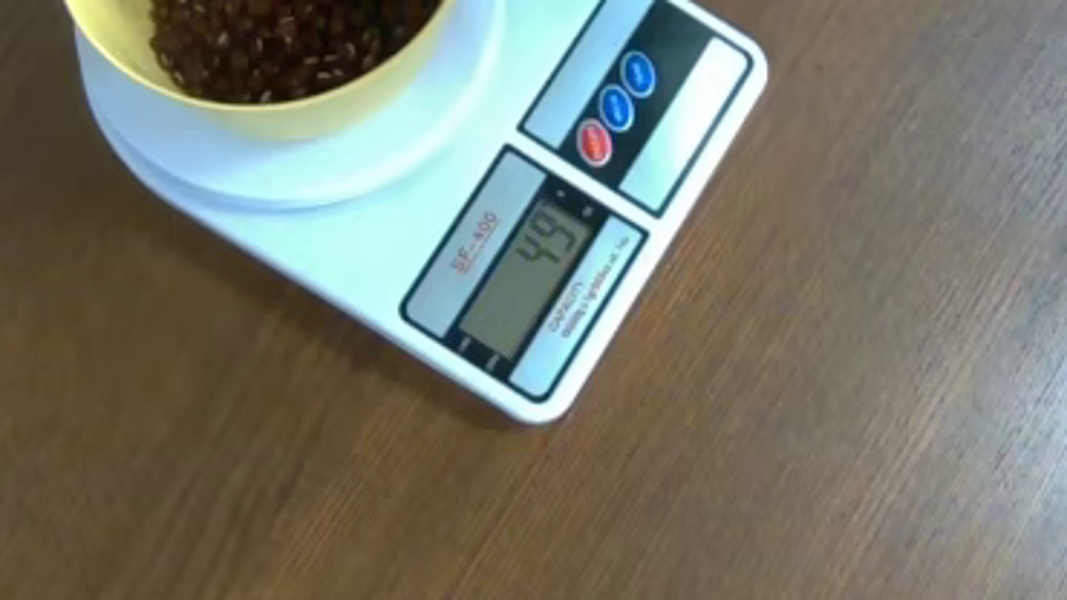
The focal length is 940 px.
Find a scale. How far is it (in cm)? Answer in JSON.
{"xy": [477, 217], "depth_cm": 30.4}
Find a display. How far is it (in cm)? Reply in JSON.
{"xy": [549, 246], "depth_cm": 30.4}
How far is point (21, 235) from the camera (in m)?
0.334
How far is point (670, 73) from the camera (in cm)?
31.5
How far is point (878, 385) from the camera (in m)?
0.309
